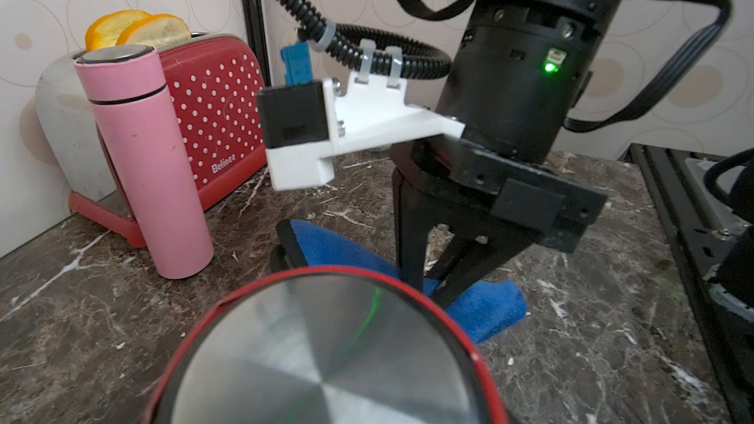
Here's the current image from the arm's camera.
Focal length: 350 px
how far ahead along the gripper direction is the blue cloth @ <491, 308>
9.0 cm
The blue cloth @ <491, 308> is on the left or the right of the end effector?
right
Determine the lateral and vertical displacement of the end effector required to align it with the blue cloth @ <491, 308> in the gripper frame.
right by 9.6 cm; down by 6.2 cm
